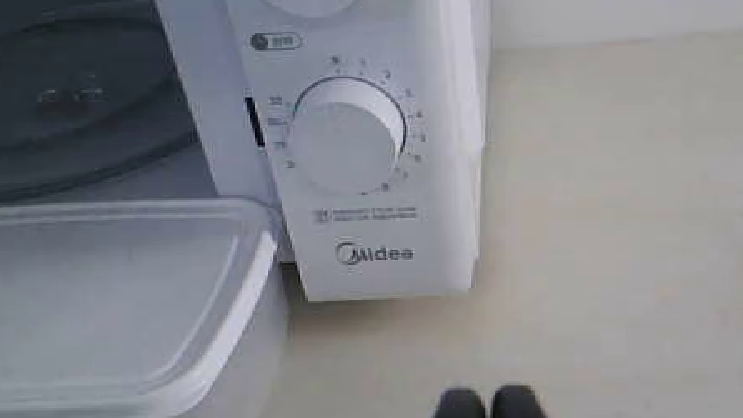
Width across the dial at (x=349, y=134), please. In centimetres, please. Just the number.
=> 4.4
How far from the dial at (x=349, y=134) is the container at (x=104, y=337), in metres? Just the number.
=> 0.120
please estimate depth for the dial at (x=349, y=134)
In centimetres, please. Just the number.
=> 32.6
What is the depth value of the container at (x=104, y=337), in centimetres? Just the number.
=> 31.2
